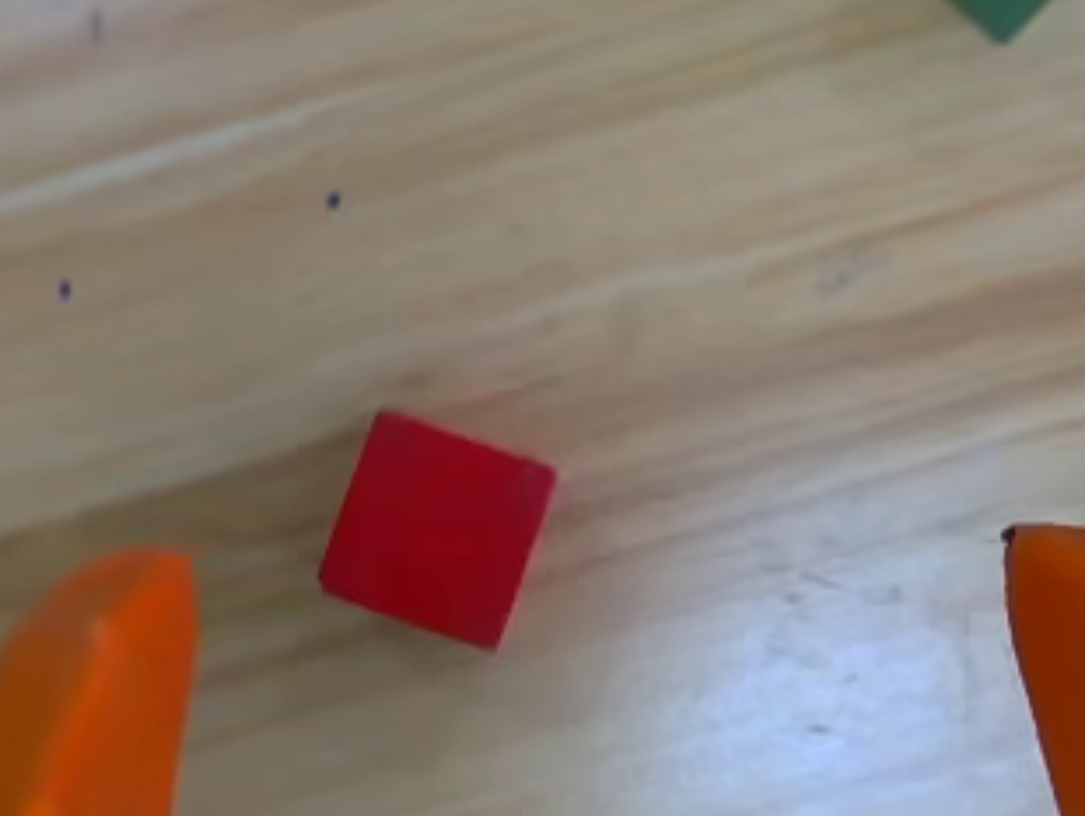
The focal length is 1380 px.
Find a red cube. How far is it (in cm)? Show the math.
Position in the image: (439, 520)
Endpoints: (348, 498), (526, 561)
Size in the image = sqrt((526 - 348)^2 + (561 - 498)^2) = 189 px
Real size ≈ 4.0 cm
Depth = focal length * real size / size in the image = 1380 * 4.0 / 189 = 29.2 cm
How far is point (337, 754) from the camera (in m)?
0.324
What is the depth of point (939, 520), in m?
0.320
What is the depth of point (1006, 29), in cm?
31.3
